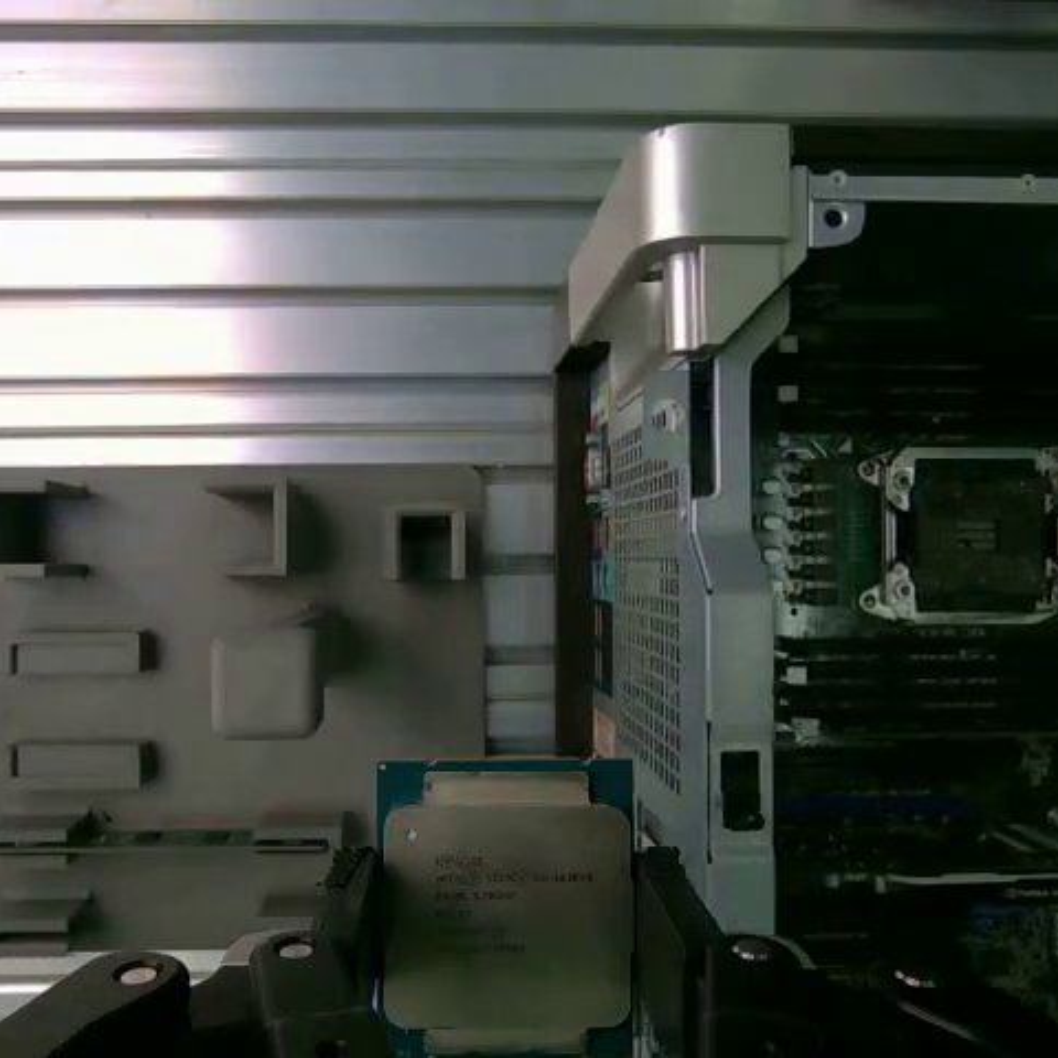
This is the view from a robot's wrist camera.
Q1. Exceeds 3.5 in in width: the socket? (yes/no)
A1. No

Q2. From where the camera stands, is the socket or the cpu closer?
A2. Pretty sure it's the cpu.

